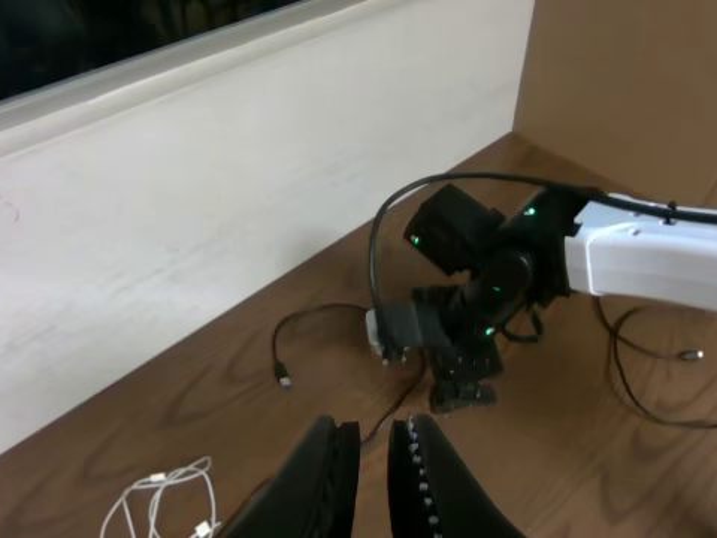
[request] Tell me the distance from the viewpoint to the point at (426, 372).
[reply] Estimated at 681 mm.
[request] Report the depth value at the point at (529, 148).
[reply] It's 1038 mm away.
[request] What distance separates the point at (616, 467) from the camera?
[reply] The point at (616, 467) sits about 581 mm away.
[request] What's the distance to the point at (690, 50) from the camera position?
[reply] It's roughly 734 mm from the lens.
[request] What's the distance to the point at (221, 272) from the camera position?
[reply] 719 mm or so.
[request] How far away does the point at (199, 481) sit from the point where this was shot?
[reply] Maybe 594 mm.
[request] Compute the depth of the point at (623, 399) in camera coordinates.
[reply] It's roughly 639 mm from the lens.
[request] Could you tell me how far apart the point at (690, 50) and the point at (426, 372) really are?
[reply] It's about 648 mm.
